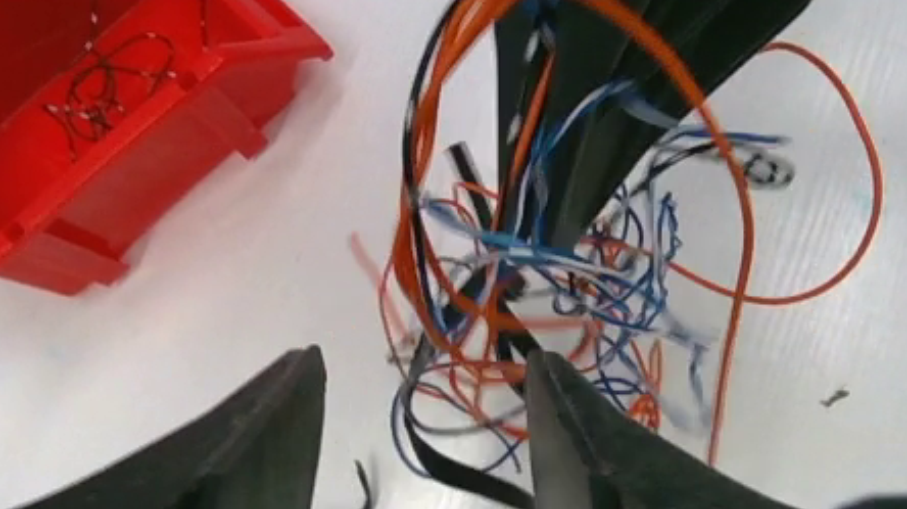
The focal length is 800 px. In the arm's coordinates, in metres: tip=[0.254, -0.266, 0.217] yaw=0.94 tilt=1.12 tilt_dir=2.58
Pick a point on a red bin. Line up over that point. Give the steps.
Red bin: at (29, 115)
Going straight down, the gripper lands at: (509, 417)
Error right in the image ≈ -0.238 m
Error up in the image ≈ 0.151 m
Image right, in the arm's axes = (cos(yaw), sin(yaw)) = (cos(0.94), sin(0.94)) = (0.590, 0.808)
Image up, in the arm's axes = (-sin(yaw), cos(yaw)) = (-0.808, 0.590)
Move = error right * image right + error up * image up = -0.238 * (0.590, 0.808) + 0.151 * (-0.808, 0.590) = (-0.262, -0.103) m
Target = tip + move = (0.254, -0.266) + (-0.262, -0.103) = (-0.008, -0.369) m
Length of the move = sqrt((-0.262)^2 + (-0.103)^2) = 0.282 m
Lined up before moving (within 0.02 m)? 0.282 >= 0.02, so no
